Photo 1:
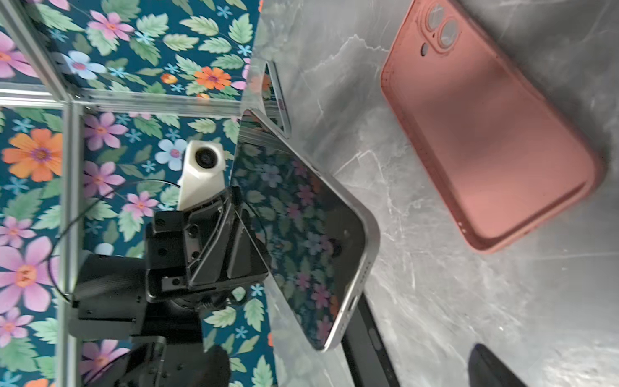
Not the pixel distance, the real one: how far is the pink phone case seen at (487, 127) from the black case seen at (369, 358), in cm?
about 23.8cm

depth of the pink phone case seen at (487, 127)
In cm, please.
about 14.5cm

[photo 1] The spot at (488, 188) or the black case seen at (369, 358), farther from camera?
the black case seen at (369, 358)

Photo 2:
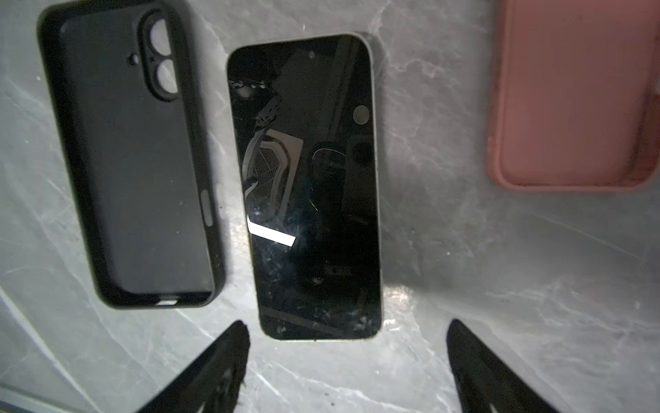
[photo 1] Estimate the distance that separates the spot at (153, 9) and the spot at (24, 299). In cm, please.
about 61.1cm

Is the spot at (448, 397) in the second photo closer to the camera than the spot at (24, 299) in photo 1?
yes

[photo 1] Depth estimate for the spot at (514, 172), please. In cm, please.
about 13.2cm

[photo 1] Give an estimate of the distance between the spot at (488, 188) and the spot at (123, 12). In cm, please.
about 71.1cm

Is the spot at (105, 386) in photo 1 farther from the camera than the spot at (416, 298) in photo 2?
yes

